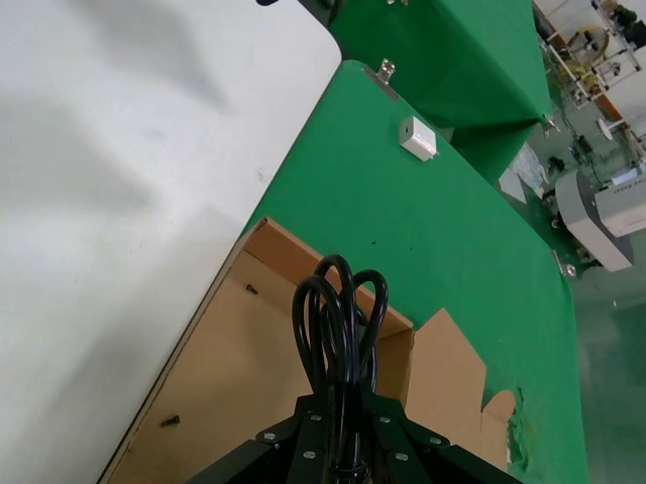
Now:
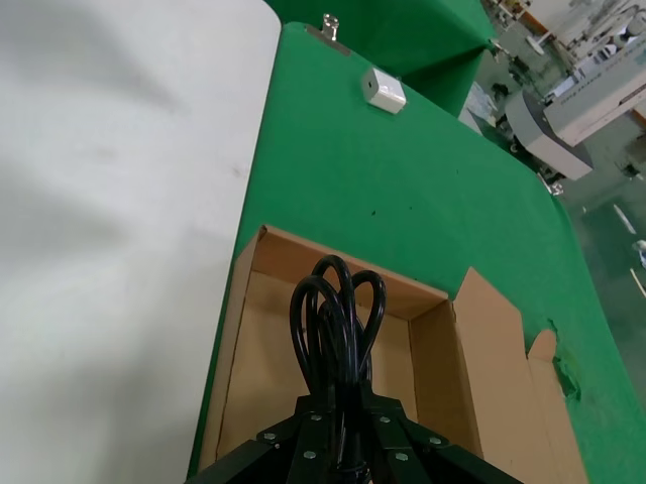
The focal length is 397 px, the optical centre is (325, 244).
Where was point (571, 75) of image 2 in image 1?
[636, 167]
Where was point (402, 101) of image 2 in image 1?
[432, 151]
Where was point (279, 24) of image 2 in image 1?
[339, 59]
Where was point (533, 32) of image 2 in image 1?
[606, 116]
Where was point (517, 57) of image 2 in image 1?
[582, 137]
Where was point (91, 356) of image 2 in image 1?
[98, 287]
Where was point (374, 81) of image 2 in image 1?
[411, 128]
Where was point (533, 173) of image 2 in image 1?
[549, 250]
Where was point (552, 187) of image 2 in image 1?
[566, 267]
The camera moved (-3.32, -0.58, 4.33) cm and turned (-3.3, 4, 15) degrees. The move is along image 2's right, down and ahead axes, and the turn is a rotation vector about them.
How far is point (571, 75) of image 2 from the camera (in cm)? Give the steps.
In image 1: (636, 167)
Lens distortion: small
Corrected for the turn = (636, 167) rotated by (3.3, -4, -15) degrees = (567, 75)
Disparity in x = 567 − 571 = -4 px, too small to triangulate
Depth by eye ≈ 472.6 cm
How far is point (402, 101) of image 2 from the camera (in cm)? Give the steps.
In image 1: (432, 151)
Lens distortion: small
Corrected for the turn = (432, 151) rotated by (3.3, -4, -15) degrees = (374, 107)
Disparity in x = 374 − 402 = -28 px
Pixels from centre = 374 − 325 = 49 px
Depth = (focal length × move right − pixels from centre × move ahead) ÷ disparity = (397 × (-3.32) − 49 × 4.33) ÷ (-28) = (-1318.04 − 212.17) ÷ (-28) = -1530.21 ÷ (-28) = 54.7 cm
